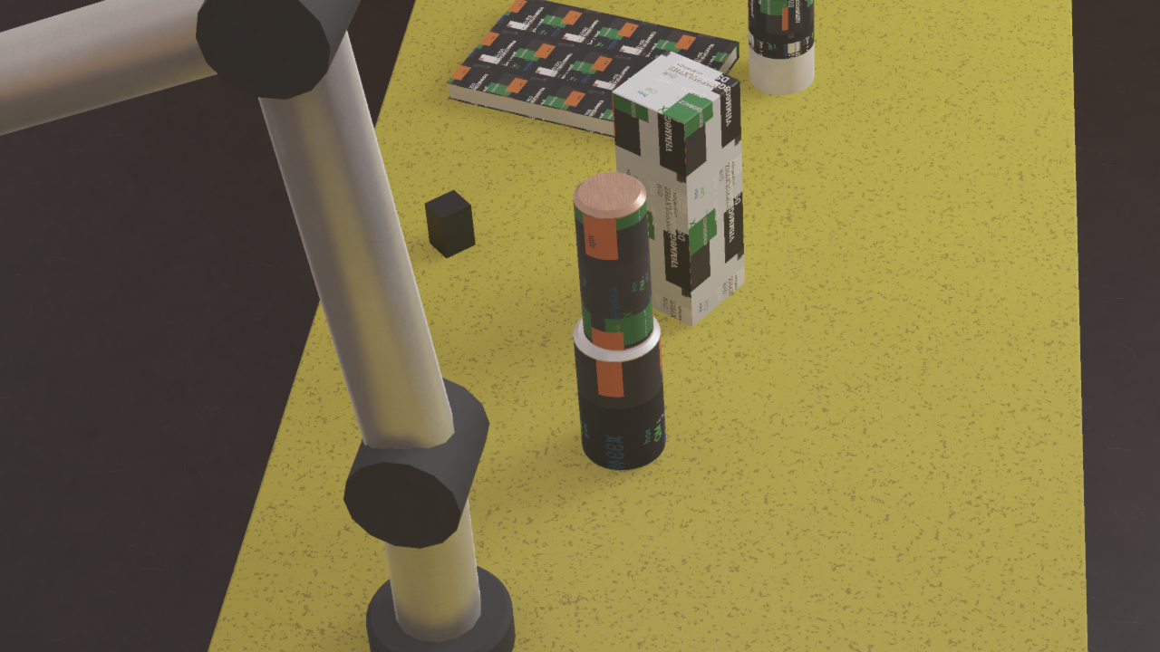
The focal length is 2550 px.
(1) How far away from the viewer does the box seen at (685, 179) sit? In feet, please. Digits only.
Solution: 6.6
(2) Give me the range from the camera to pixel (656, 244). In feet, please. Digits only.
Solution: 6.8
(3) Give me the range from the camera to pixel (728, 280). In feet, please. Digits only.
Solution: 7.0
(4) Find the depth of the can seen at (613, 261). In feet, please. Digits only.
Solution: 6.0
(5) Distance of the book seen at (571, 62) from the lens? In feet, please. Digits only.
Solution: 7.8
